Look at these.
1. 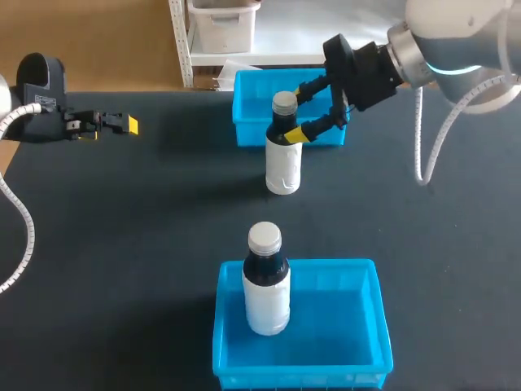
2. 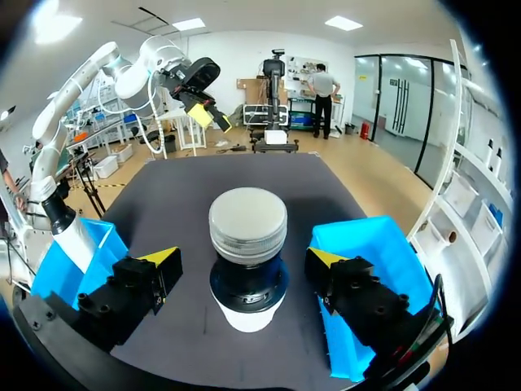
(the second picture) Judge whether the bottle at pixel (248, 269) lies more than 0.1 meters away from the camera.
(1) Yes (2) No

2

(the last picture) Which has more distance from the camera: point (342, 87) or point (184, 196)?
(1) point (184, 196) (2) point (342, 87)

2

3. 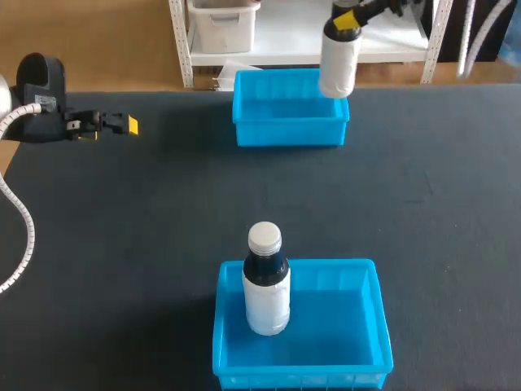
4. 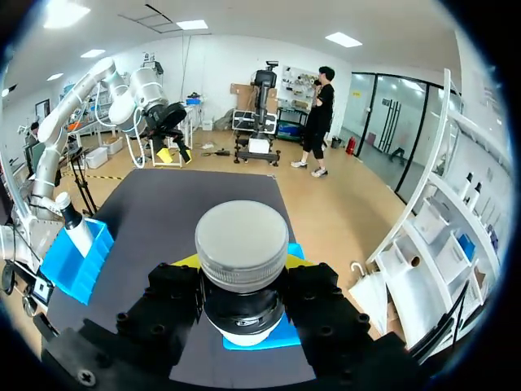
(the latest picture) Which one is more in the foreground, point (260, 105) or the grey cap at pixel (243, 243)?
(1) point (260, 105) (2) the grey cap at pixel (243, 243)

2

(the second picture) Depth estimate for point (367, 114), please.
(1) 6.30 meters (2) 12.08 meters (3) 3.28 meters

3

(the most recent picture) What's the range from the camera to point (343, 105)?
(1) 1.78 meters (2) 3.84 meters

2

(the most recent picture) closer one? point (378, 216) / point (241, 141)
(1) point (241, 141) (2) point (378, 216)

2

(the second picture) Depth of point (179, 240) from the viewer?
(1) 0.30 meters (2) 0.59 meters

1

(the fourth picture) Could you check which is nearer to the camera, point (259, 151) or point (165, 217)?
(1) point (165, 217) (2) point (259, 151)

1

